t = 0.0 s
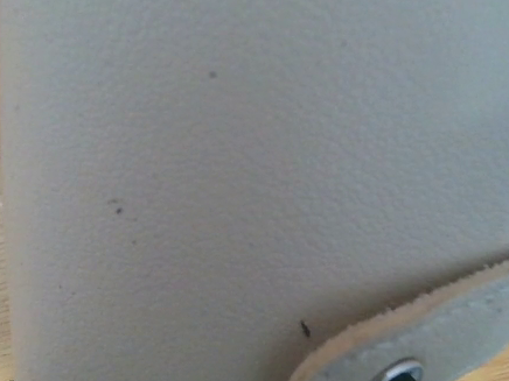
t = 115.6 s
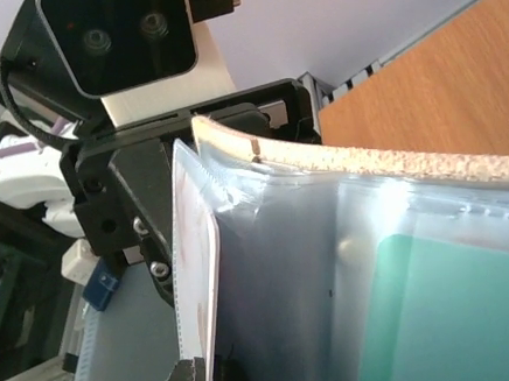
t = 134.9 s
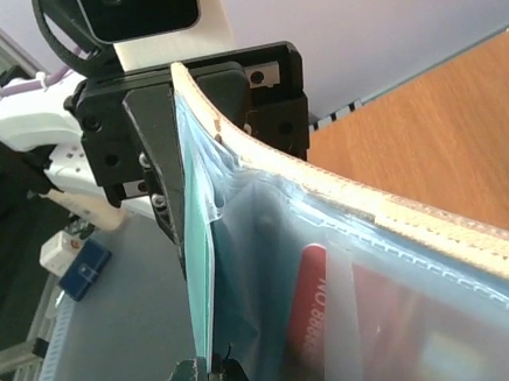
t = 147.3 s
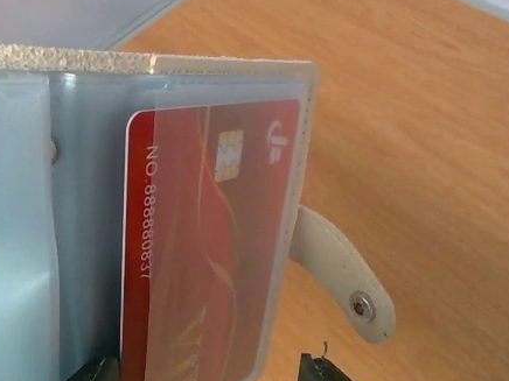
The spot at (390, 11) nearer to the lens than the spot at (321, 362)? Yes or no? No
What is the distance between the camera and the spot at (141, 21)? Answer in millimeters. It's 630 mm away.
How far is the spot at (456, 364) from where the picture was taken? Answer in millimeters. Its depth is about 356 mm.
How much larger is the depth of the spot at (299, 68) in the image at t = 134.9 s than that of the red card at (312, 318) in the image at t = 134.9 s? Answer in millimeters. Just about 110 mm.
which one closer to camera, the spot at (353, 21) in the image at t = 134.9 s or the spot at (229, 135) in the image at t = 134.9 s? It looks like the spot at (229, 135) in the image at t = 134.9 s is nearer.
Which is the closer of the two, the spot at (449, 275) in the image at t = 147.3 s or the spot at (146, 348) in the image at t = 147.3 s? The spot at (146, 348) in the image at t = 147.3 s, it seems.
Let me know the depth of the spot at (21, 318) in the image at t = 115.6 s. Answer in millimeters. About 3321 mm from the camera.
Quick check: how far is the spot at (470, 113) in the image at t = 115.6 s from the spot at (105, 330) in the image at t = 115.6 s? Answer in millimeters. Straight line: 592 mm.
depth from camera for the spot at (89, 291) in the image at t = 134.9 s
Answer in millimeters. Its depth is about 769 mm.
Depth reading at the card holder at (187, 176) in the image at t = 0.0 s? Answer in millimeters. About 49 mm from the camera.
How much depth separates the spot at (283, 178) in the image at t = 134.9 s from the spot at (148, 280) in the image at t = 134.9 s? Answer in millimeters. Just about 600 mm.
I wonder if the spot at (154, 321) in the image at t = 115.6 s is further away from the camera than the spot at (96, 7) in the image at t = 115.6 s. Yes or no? Yes
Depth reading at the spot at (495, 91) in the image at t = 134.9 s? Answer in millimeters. 542 mm, roughly.
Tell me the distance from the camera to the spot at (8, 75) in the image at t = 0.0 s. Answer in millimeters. The depth is 50 mm.
